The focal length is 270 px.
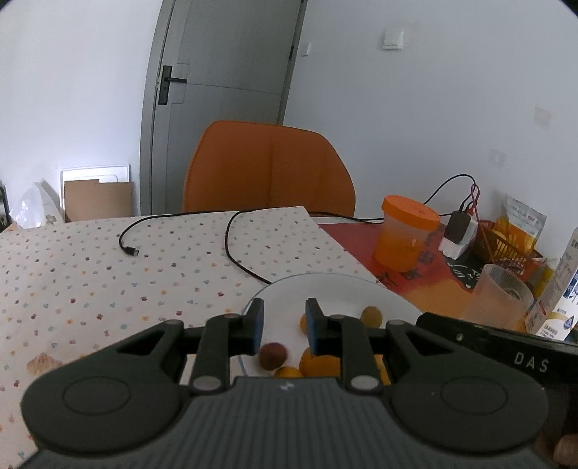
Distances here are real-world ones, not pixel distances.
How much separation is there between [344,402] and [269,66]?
1.76 metres

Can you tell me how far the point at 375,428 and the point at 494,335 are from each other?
0.10 m

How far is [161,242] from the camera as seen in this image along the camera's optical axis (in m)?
0.36

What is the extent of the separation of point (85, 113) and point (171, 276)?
145.0 cm

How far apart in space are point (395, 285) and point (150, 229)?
39.2cm

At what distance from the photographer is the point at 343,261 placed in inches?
16.09

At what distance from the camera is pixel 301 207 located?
555 mm

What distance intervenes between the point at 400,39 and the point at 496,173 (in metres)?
0.63

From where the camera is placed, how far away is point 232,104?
1.45 metres

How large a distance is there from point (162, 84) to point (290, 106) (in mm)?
792

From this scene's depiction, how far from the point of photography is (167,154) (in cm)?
141.1

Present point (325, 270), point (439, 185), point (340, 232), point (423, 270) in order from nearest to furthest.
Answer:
point (325, 270), point (423, 270), point (340, 232), point (439, 185)

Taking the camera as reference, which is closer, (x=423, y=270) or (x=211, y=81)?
(x=423, y=270)

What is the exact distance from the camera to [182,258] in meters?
0.34

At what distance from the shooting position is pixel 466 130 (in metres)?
0.65

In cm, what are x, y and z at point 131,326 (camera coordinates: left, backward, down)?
(15.3, -22.3, 8.4)

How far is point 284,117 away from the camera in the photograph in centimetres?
161.9

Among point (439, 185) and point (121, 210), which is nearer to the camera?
point (439, 185)

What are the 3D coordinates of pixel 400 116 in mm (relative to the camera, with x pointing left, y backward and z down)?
(-428, -870, -471)

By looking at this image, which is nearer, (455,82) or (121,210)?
(455,82)

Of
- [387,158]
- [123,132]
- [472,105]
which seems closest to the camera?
[472,105]

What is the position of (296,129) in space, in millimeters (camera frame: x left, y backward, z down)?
(-28, -737, -325)

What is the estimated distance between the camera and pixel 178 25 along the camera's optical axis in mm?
1036
